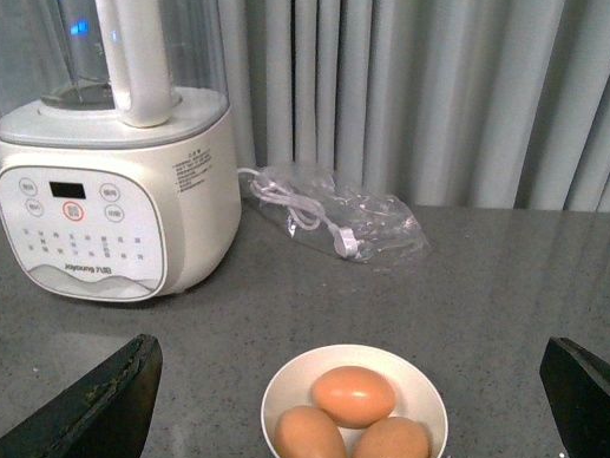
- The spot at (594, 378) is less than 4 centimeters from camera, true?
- no
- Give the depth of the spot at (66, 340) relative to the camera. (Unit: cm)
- 42 centimeters
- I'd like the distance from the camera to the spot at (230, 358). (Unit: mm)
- 402 millimeters
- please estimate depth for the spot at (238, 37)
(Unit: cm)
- 57 centimeters
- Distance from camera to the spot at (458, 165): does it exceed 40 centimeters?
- yes
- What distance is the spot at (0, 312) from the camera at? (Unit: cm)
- 46 centimeters
